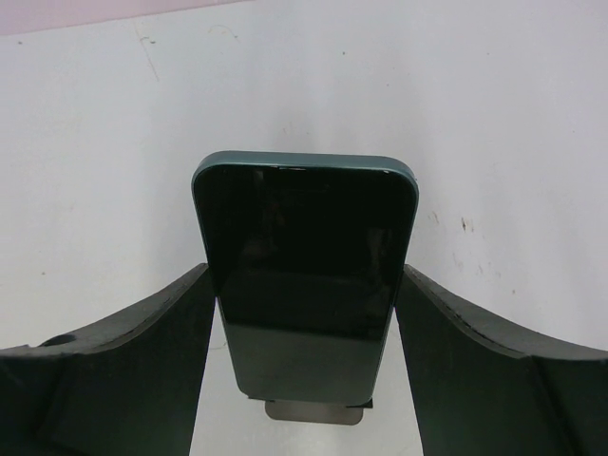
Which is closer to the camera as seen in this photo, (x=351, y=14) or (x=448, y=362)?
(x=448, y=362)

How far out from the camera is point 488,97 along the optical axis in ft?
1.052

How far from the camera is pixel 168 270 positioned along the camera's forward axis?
0.300m

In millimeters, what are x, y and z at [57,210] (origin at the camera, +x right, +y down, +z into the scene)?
(-216, -17, 316)

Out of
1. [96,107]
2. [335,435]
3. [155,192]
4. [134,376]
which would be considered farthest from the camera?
[96,107]

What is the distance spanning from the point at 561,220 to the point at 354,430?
0.752 ft

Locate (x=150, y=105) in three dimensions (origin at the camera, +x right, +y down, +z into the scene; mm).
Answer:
(-143, -113, 335)

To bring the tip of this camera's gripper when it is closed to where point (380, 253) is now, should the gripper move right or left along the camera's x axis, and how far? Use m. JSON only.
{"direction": "right", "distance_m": 0.026}

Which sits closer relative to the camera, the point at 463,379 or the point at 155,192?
the point at 463,379

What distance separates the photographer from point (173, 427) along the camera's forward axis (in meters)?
0.100

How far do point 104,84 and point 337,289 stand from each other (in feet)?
1.074

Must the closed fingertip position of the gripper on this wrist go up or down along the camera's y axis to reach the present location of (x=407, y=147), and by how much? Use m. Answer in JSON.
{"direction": "up", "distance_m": 0.087}

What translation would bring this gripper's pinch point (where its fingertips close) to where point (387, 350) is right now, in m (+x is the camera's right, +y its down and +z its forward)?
(0.060, 0.073, 0.129)

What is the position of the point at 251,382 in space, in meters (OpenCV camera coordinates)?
(-0.029, 0.077, 0.188)

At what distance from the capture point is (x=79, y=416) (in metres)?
0.062

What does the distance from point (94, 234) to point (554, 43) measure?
43.6 centimetres

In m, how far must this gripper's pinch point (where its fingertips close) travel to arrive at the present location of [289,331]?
0.027

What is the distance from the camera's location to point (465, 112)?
31.9 centimetres

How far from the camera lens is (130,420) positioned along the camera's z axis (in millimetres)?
77

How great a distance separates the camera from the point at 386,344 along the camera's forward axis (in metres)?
0.280

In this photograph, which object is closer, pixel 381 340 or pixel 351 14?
pixel 381 340

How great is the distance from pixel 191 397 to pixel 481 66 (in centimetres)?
34.8

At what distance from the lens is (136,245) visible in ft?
1.004

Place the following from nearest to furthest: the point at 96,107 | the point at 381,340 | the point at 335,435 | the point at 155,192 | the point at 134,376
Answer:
the point at 134,376
the point at 381,340
the point at 335,435
the point at 155,192
the point at 96,107

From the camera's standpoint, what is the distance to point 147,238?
30.7cm

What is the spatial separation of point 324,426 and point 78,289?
223 mm

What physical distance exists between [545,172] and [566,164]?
0.019 m
